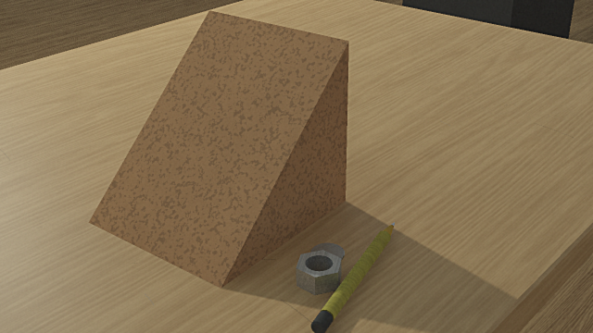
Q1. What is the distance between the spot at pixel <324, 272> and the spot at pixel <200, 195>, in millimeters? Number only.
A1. 103

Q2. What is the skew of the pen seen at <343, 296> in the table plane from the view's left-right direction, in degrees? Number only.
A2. 63

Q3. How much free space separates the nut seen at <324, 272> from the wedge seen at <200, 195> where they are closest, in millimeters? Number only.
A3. 29

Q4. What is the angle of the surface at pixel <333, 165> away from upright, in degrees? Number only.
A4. 0

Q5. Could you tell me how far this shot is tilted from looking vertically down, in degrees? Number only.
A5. 63

